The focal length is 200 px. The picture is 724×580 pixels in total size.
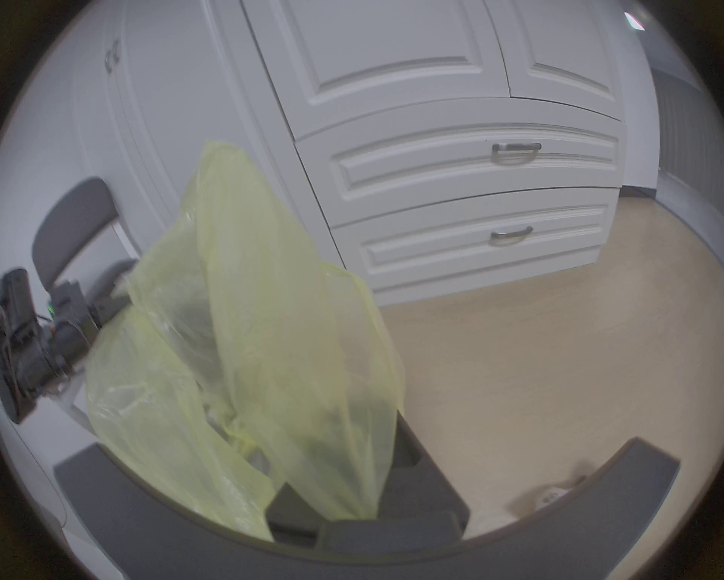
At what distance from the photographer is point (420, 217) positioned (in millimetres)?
370

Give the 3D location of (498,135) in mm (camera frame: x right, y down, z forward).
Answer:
(245, -276, 245)

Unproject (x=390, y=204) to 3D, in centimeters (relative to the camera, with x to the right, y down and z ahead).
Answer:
(5.6, -16.6, 35.8)

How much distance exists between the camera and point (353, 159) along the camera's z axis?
305 millimetres

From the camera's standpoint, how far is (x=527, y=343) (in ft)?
1.105

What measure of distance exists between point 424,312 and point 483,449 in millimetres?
336

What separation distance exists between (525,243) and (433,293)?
0.879 ft

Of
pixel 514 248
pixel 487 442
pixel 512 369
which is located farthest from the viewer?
pixel 514 248

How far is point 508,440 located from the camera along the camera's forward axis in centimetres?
22.7

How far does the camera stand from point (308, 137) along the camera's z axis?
0.280 meters

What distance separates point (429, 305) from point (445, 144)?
37.9 centimetres

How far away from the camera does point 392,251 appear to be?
0.429m

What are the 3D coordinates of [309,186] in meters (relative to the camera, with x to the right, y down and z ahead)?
(-0.101, -0.199, 0.342)

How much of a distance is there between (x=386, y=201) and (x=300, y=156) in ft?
0.593

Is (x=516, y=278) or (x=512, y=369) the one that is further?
(x=516, y=278)

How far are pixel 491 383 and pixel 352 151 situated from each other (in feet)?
1.629

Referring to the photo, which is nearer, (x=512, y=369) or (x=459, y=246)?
(x=512, y=369)

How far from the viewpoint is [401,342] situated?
0.452 meters

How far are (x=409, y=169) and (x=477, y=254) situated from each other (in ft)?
0.827

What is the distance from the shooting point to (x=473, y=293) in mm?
489

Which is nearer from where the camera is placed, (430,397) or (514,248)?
(430,397)

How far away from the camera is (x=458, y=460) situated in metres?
0.236

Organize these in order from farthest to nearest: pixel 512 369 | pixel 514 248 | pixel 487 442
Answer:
pixel 514 248, pixel 512 369, pixel 487 442
